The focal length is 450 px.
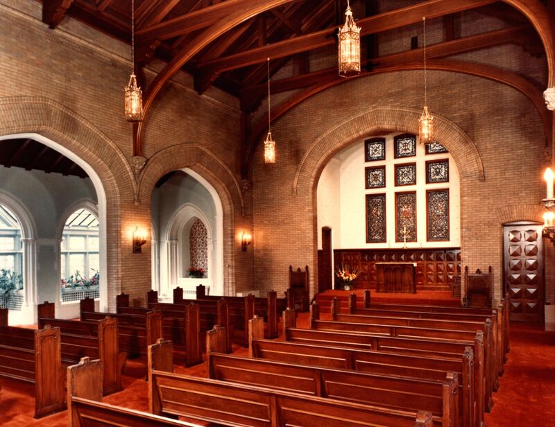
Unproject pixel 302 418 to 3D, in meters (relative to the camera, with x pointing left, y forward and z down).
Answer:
(-0.18, 3.28, 1.51)

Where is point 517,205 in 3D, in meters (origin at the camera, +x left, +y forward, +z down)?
(-5.82, 10.84, -0.19)

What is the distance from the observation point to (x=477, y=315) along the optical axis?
737 centimetres

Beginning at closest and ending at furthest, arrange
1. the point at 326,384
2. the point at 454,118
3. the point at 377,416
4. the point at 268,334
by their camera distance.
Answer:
1. the point at 377,416
2. the point at 326,384
3. the point at 268,334
4. the point at 454,118

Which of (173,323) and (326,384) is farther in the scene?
(173,323)

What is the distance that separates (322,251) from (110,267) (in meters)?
7.31

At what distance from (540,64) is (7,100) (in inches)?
447

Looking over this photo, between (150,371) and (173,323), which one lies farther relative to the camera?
(173,323)

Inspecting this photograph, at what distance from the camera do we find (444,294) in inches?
520

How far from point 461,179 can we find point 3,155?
1193 cm

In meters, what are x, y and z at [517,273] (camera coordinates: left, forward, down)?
(-5.94, 11.05, 1.49)

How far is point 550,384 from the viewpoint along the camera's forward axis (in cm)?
623

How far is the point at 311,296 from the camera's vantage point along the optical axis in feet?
43.5

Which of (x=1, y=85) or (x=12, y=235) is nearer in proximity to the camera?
(x=1, y=85)

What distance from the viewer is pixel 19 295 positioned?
42.5ft

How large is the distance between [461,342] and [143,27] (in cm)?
916

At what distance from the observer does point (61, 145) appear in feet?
30.0

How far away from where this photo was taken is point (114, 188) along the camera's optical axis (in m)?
10.0

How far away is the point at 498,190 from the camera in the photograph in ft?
36.3

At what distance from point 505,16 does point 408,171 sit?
5858 millimetres

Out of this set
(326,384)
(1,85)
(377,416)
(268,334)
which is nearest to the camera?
(377,416)

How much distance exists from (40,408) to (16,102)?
5.51 meters

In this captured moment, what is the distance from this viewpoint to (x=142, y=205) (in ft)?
35.0
